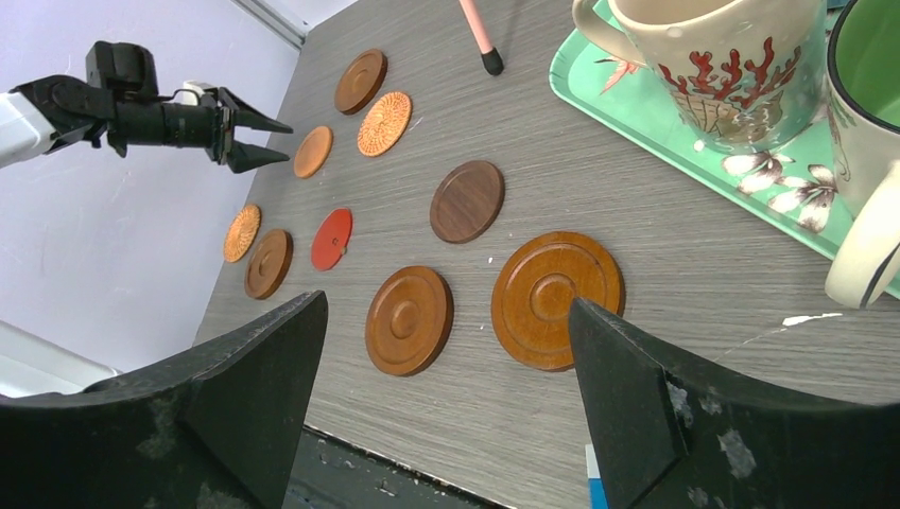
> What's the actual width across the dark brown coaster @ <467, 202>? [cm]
I'd say 8.8 cm.
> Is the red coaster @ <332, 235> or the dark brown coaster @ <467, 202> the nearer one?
It looks like the dark brown coaster is nearer.
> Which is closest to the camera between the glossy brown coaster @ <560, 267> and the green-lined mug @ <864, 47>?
The green-lined mug sits closer.
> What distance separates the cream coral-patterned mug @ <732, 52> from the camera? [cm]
21.8 cm from the camera.
